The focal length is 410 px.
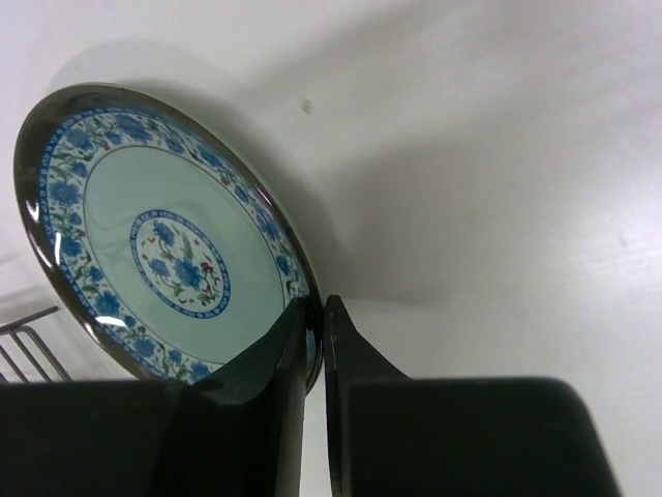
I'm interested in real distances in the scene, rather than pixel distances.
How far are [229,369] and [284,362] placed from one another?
11 millimetres

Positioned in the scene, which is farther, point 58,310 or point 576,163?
point 58,310

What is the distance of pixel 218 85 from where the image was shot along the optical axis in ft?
0.434

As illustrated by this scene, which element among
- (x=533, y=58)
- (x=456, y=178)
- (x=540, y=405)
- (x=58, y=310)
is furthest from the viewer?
(x=58, y=310)

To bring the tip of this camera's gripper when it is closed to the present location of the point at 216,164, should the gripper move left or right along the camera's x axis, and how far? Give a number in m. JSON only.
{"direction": "left", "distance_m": 0.036}

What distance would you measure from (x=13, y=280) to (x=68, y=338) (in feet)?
0.154

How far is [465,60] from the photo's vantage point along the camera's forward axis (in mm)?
103

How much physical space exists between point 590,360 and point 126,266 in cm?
19.0

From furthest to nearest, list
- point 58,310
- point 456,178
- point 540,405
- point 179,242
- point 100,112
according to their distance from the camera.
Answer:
1. point 58,310
2. point 179,242
3. point 100,112
4. point 456,178
5. point 540,405

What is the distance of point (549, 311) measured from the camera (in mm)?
127

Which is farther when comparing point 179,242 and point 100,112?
point 179,242

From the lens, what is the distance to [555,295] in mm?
124

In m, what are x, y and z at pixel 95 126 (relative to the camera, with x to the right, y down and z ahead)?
(-0.090, -0.047, 0.153)

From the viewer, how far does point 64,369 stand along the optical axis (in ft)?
0.902

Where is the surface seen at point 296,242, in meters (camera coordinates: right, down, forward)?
(-0.013, -0.003, 0.144)

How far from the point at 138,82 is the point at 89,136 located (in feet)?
0.108

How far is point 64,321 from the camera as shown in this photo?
0.244m

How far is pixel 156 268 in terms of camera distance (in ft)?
0.598

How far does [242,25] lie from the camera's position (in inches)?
4.72

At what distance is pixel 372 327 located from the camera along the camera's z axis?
0.157 meters

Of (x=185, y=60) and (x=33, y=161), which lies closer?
(x=185, y=60)

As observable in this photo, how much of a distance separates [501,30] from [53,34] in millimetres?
153

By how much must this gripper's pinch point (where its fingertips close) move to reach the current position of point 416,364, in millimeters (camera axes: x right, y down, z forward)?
(37, 25, 9)

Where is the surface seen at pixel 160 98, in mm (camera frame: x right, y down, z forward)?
(-61, -54, 143)

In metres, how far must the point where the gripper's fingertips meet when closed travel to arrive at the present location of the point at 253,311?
0.036

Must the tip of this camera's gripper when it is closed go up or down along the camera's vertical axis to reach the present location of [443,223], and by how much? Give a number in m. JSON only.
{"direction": "up", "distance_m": 0.028}

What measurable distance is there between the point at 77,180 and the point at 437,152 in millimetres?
150
